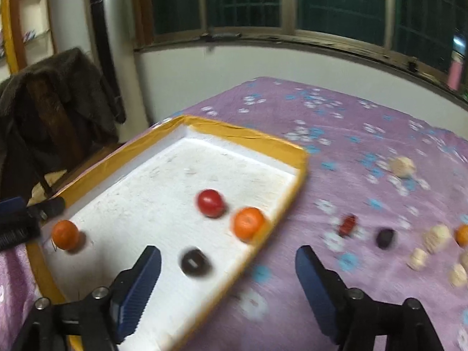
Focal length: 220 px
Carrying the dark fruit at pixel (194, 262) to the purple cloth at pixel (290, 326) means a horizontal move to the right in the frame.
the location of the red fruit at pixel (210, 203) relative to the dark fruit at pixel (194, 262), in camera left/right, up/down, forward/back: 10mm to the right, 47mm up and 46mm forward
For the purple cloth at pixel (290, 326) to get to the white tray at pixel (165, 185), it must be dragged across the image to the left.
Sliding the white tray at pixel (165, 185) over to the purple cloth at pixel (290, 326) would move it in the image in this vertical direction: down.
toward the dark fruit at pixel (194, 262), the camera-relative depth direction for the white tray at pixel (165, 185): closer
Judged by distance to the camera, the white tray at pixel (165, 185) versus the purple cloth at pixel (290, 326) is farther.
